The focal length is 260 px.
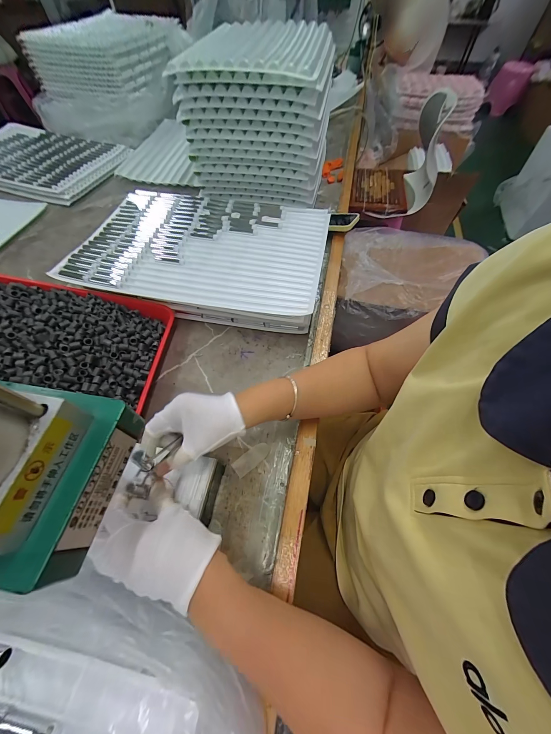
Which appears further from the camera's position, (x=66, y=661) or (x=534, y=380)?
(x=66, y=661)

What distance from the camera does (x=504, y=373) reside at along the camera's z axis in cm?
17.3

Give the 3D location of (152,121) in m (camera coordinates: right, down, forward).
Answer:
(-0.453, -0.903, 0.970)

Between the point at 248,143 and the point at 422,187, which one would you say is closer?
the point at 248,143

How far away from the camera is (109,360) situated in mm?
431

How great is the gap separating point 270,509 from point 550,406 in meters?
0.322

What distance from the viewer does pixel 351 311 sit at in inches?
33.72

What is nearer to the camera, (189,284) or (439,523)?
(439,523)

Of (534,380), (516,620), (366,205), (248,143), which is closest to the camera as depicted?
(516,620)

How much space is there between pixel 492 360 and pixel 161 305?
509mm

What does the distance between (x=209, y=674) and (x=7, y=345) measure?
19.36 inches

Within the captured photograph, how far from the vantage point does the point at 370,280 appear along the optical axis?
2.896 feet

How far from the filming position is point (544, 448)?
14.0 centimetres

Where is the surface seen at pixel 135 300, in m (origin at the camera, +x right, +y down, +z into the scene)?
(-0.267, -0.126, 0.504)

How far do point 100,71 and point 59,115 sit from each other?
218 millimetres

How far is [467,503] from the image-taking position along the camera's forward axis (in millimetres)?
176

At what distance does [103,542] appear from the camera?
25.5cm

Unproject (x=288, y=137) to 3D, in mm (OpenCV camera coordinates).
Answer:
(28, -509, 586)

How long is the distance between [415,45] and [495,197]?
1.065 m

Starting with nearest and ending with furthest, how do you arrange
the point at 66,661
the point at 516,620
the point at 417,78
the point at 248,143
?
the point at 516,620
the point at 66,661
the point at 248,143
the point at 417,78

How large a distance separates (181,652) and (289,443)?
0.246m

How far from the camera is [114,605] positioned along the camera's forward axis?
26.6cm

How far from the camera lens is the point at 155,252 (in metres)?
0.539
